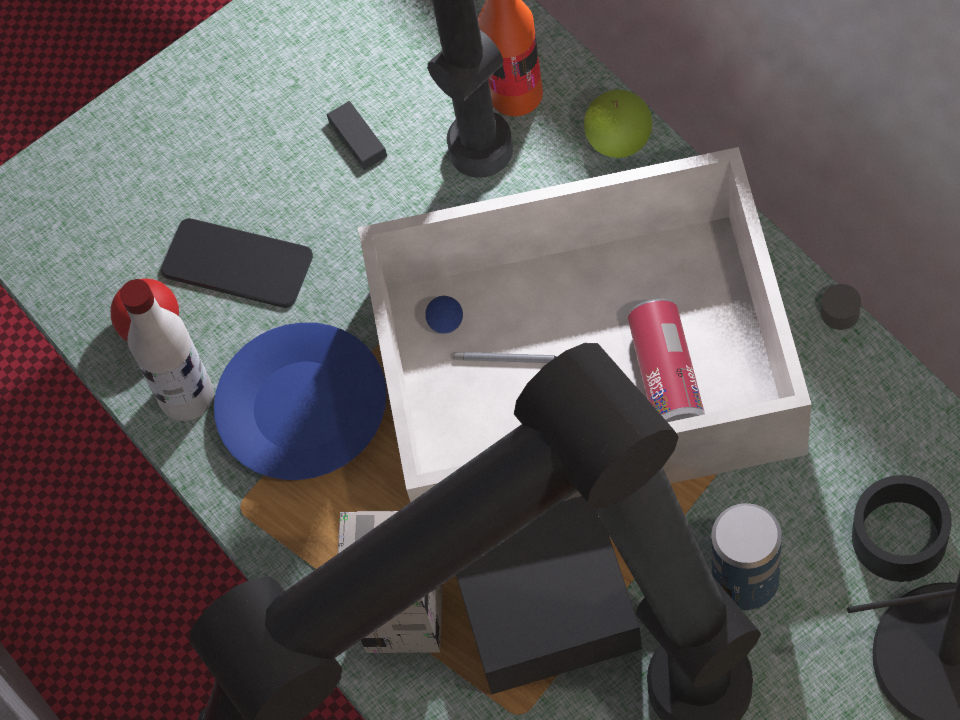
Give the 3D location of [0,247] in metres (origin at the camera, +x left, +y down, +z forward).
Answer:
(0.530, -0.124, 2.479)

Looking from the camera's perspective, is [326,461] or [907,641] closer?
[907,641]

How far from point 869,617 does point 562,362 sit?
2.638 ft

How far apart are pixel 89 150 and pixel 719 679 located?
959 mm

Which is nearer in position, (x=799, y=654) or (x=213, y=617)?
(x=213, y=617)

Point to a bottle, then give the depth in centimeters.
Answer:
(166, 355), 223.4 centimeters

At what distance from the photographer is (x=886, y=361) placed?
2.312m

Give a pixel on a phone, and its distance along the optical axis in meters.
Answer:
[237, 262], 2.431 meters

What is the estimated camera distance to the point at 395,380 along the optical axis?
2.221m

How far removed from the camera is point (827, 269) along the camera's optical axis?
8.612ft

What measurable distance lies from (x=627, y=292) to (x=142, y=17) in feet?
4.691

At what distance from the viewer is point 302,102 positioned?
8.285 feet

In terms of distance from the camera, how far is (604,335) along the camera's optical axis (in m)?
2.352

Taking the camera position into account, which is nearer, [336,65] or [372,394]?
[372,394]

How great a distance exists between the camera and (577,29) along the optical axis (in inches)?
109.96

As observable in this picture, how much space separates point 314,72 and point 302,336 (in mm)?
345

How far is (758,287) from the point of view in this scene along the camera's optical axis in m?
2.278

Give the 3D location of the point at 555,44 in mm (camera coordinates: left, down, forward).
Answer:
(-85, -356, 2527)

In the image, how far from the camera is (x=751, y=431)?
7.204 ft
